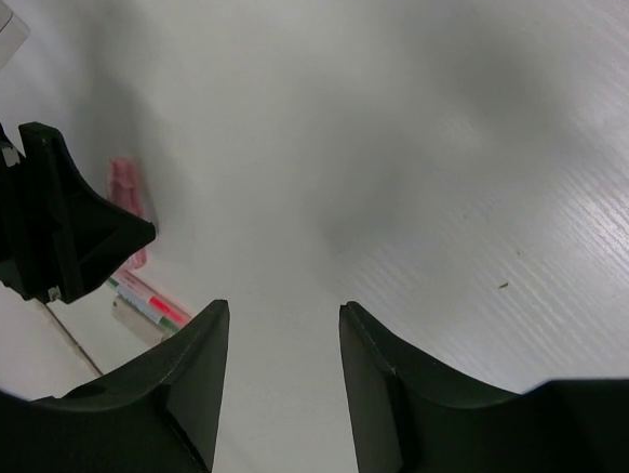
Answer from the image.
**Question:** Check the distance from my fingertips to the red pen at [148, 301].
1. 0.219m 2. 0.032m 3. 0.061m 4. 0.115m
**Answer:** 1. 0.219m

